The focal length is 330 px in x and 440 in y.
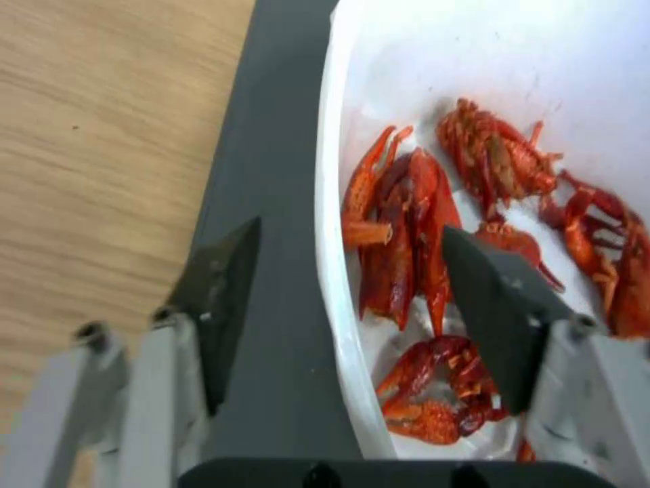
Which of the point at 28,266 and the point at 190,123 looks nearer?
the point at 28,266

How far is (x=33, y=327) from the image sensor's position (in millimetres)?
146

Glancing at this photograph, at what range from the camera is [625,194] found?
0.591ft

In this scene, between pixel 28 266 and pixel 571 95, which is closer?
pixel 28 266

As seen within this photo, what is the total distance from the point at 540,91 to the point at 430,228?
8.8 centimetres

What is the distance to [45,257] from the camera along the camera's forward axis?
0.510 feet

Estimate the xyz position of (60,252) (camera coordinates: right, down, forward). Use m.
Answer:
(-0.126, 0.002, 0.157)

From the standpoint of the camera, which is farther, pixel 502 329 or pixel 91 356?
pixel 502 329

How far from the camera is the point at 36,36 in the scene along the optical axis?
0.189 m

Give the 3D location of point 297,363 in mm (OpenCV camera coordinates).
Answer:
(-13, 44, 165)

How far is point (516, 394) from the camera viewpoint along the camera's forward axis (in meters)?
0.099

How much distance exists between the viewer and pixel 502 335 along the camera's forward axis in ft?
0.342

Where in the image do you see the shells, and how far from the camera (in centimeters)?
[407,230], 17.3 centimeters

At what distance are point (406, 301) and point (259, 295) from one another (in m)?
0.074

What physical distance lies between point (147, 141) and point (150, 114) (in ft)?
0.048

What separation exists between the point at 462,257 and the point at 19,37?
250 millimetres

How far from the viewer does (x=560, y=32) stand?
0.169m

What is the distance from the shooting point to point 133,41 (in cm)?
20.2
